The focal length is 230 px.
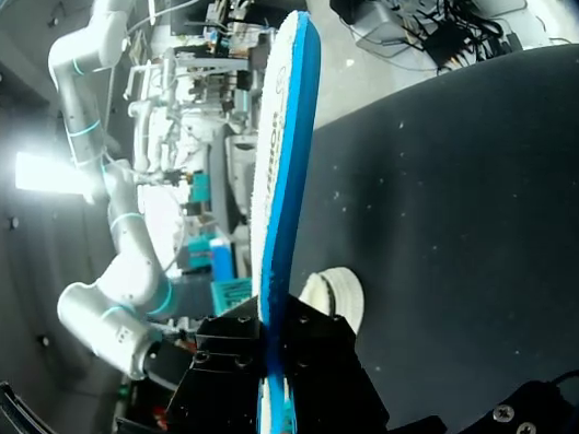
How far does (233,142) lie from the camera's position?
4.424ft

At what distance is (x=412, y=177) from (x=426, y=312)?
13.1 centimetres

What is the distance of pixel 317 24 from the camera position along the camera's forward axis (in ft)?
4.510

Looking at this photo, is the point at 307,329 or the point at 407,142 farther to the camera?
the point at 407,142

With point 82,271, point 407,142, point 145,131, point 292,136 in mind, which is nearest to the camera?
point 292,136

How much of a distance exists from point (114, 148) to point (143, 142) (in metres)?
3.657

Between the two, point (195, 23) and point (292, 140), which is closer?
point (292, 140)

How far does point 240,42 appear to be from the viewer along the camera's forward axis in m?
1.839

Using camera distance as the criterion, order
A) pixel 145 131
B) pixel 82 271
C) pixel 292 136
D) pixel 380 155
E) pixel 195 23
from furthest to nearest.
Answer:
pixel 82 271, pixel 195 23, pixel 145 131, pixel 380 155, pixel 292 136

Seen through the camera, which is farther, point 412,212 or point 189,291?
point 189,291

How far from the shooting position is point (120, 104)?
3606mm

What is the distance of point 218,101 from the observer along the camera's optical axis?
135.27 inches

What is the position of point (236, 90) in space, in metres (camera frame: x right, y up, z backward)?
(-0.730, 1.829, -2.912)

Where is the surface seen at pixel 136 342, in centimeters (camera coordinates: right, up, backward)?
(-20.5, -17.5, -23.0)

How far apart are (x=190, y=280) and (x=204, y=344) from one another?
1.964m

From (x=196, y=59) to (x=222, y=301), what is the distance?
6.699 feet

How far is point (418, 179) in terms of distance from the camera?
0.190 metres

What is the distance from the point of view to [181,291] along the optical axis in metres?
1.729

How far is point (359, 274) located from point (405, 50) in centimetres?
101.7

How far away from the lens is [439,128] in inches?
6.22

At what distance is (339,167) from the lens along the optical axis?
0.303 m

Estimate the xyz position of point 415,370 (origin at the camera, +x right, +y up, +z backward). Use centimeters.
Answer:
(14.1, -16.7, -18.5)

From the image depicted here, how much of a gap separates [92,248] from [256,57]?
435.9cm
